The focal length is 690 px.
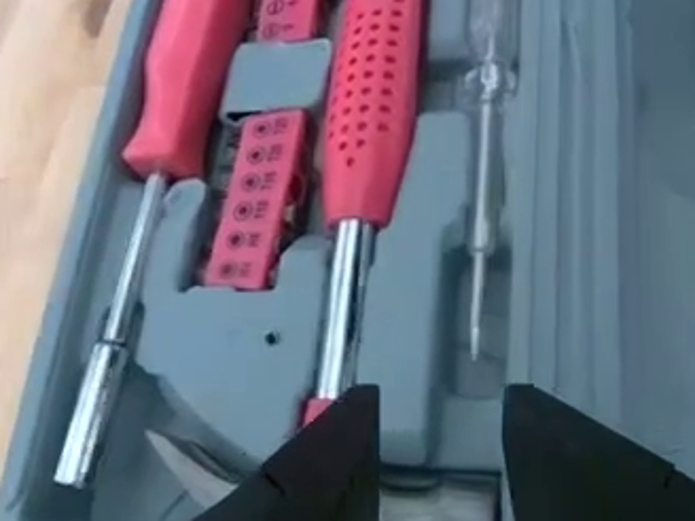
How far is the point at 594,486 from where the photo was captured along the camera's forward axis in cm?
7.0

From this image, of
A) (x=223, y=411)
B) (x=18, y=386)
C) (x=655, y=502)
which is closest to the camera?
(x=655, y=502)

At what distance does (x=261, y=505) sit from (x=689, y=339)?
10.4 cm

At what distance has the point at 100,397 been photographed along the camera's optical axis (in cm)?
16.8

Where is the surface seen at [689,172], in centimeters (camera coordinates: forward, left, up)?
(15.2, -7.7, 2.0)

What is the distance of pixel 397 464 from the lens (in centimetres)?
13.8

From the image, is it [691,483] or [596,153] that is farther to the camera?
[596,153]

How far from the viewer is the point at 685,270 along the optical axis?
140 mm

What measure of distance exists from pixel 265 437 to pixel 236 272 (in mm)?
43

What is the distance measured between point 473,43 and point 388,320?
0.247 feet

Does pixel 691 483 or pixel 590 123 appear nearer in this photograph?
pixel 691 483

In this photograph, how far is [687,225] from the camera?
0.470ft

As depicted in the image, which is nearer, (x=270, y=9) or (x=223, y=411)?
(x=223, y=411)

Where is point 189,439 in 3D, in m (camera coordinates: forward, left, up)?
(0.160, 0.036, -0.042)

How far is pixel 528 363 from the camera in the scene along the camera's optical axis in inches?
5.16

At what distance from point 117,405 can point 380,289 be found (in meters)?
0.07

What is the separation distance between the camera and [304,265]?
0.17m

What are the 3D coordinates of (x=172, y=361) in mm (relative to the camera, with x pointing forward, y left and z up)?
(166, 42, -24)

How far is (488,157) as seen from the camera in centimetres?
16.0

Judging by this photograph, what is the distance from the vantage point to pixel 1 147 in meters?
0.25

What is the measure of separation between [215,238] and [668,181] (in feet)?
0.37

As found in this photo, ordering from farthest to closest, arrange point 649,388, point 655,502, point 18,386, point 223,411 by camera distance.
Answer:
1. point 18,386
2. point 223,411
3. point 649,388
4. point 655,502
